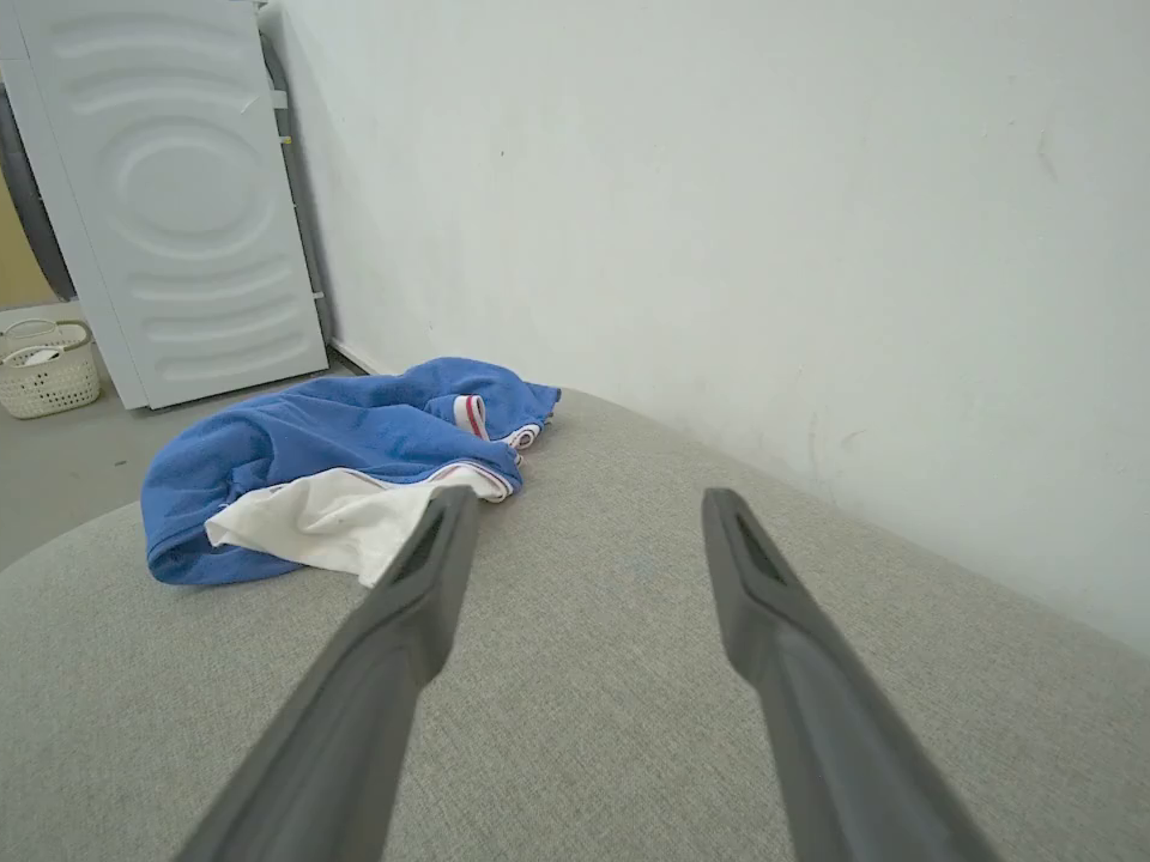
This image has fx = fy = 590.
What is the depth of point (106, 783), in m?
0.23
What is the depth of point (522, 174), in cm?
76.6
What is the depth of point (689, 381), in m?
0.65
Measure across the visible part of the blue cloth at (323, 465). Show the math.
Actual size ≈ 29.5 cm
Endpoints: (145, 529), (548, 386)
Size in the image = √((548 − 145)² + (529 − 386)²) = 428 px
